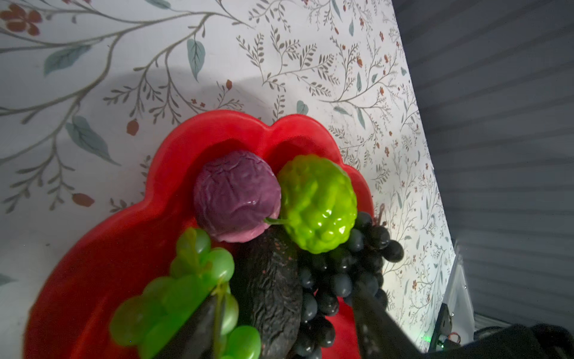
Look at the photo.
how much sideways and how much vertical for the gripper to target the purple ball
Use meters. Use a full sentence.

To point right at the purple ball, I need to shift 0.029 m left and 0.030 m up.

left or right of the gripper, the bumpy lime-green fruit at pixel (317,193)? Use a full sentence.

Measured against the claw, the bumpy lime-green fruit at pixel (317,193) lies right.

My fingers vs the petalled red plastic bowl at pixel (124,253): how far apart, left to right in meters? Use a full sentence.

The lateral shift required before the jaws line up with the petalled red plastic bowl is 0.082 m left.

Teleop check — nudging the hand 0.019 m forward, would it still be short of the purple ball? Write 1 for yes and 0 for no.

1

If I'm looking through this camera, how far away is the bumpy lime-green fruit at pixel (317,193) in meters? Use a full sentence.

Relative to the camera, the bumpy lime-green fruit at pixel (317,193) sits at a depth of 0.144 m.

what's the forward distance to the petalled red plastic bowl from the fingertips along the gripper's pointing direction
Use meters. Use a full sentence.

Along the gripper's pointing direction, the petalled red plastic bowl lies ahead of the fingertips by 0.016 m.

